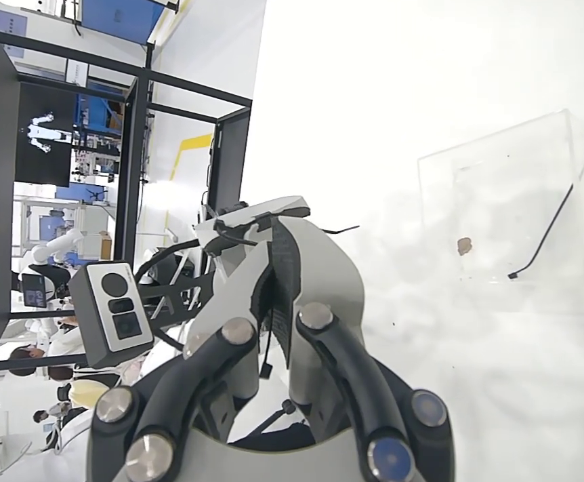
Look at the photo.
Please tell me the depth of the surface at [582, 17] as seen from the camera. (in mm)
About 186 mm

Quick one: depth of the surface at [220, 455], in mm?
About 62 mm

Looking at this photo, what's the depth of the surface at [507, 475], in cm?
About 22.5 cm

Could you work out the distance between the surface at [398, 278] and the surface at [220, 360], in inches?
About 10.1 in

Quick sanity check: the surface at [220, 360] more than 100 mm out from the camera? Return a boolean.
False

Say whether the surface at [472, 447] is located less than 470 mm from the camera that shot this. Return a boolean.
True

